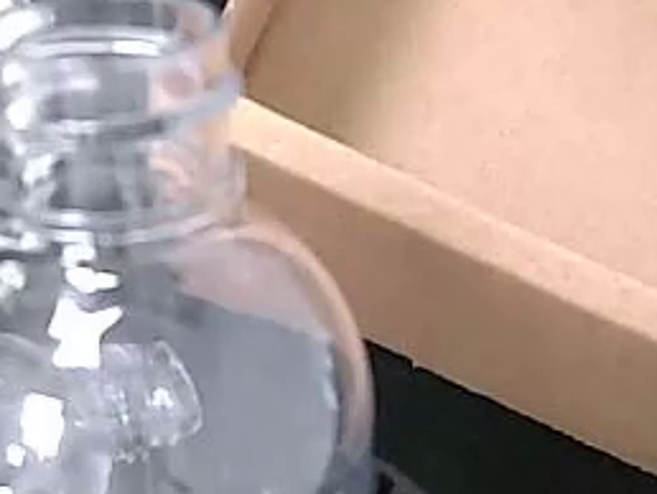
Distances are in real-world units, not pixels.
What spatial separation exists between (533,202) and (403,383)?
4.2cm

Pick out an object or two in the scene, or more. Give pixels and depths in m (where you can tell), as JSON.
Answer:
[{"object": "cardboard box", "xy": [579, 360], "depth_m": 0.165}, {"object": "clear open-necked bottle", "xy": [120, 421]}]

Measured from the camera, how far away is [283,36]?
21.4 cm

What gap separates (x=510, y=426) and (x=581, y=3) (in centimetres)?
8.3

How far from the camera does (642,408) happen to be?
172 millimetres

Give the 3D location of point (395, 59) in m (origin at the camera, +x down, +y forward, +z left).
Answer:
(-0.034, 0.218, -0.012)

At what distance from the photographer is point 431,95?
0.713 ft

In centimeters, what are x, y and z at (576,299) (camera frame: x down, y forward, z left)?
(0.7, 15.0, -3.1)

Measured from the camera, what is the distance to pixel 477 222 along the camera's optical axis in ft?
0.49

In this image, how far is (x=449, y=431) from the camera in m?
0.20

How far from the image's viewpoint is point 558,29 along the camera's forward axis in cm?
22.7

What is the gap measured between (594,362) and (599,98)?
75mm

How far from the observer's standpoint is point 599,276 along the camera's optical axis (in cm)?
15.1

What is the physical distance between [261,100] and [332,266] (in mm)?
51

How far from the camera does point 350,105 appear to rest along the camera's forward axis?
213 millimetres
